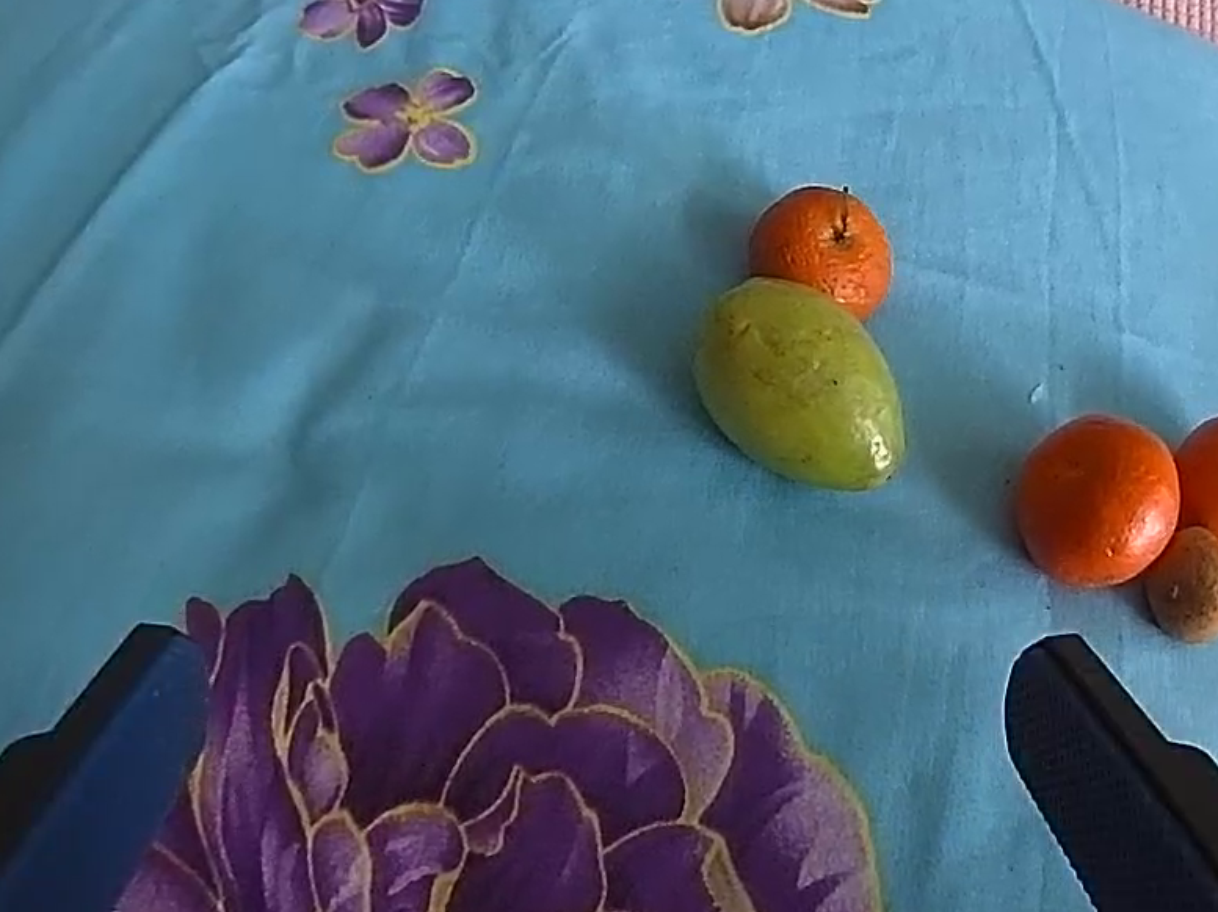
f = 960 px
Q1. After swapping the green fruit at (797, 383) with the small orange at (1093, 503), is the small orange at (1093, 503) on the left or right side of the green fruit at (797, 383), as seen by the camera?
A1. Left.

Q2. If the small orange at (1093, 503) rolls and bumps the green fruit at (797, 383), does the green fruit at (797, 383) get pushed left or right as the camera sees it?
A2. Left.

